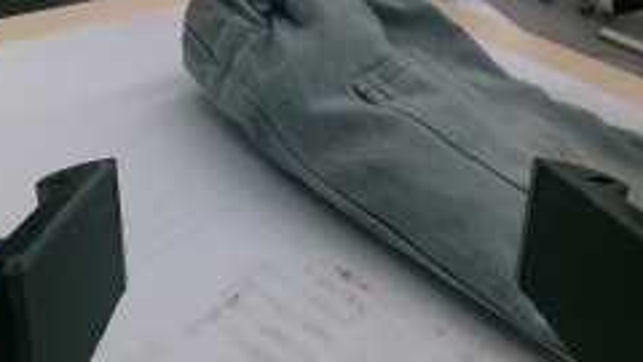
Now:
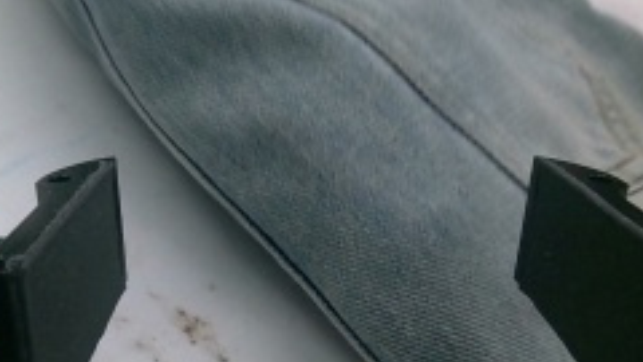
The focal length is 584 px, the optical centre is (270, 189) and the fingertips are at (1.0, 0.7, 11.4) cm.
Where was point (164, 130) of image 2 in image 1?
[318, 174]
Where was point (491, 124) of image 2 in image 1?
[490, 156]
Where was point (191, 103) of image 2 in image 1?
[334, 158]
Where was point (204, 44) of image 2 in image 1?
[337, 130]
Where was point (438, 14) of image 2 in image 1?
[452, 106]
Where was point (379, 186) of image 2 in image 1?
[435, 184]
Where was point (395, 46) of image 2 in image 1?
[432, 122]
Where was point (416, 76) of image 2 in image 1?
[446, 135]
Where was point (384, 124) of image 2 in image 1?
[433, 157]
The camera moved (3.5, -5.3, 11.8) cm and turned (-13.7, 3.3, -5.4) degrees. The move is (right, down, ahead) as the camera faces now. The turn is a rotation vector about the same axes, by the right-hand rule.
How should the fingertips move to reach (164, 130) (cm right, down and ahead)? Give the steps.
Same point in image 1: (318, 174)
Lens distortion: small
Corrected for the turn = (318, 174) rotated by (13.7, -3.3, 5.4) degrees = (293, 34)
Disparity in x = 293 − 164 = 129 px
Pixels from centre = 293 − 270 = 23 px
Depth = (focal length × move right − pixels from centre × move ahead) / disparity = (584 × 3.5 − 23 × 11.8) / 129 = (2044 − 271.4) / 129 = 1772.6 / 129 = 13.7 cm
Right of the camera = (x − centre x) × depth / focal length = (164 − 270) × 13.7 / 584 = -2.5 cm
Down from the camera = (y − centre y) × depth / focal length = (130 − 189) × 13.7 / 584 = -1.4 cm
From the fingertips = (right, down, depth) − fingertips = (-2.5, -1.4, 13.7) − (1.0, 0.7, 11.4) = (-3.5, -2.1, 2.3) cm
Would the fingertips close on that exact spot? no
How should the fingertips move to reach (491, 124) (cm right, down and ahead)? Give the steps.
Same point in image 1: (490, 156)
Lens distortion: small
Corrected for the turn = (490, 156) rotated by (13.7, -3.3, 5.4) degrees = (469, 34)
Disparity in y = 34 − 124 = -90 px
Pixels from centre = 34 − 189 = -155 px
Depth = (focal length × move down − pixels from centre × move ahead) / disparity = (584 × (-5.3) − (-155) × 11.8) / (-90) = (-3095.2 − (-1829)) / (-90) = -1266.2 / (-90) = 14.1 cm
Right of the camera = (x − centre x) × depth / focal length = (491 − 270) × 14.1 / 584 = 5.3 cm
Down from the camera = (y − centre y) × depth / focal length = (124 − 189) × 14.1 / 584 = -1.6 cm
From the fingertips = (right, down, depth) − fingertips = (5.3, -1.6, 14.1) − (1.0, 0.7, 11.4) = (4.3, -2.3, 2.7) cm
Would the fingertips close on that exact spot? no
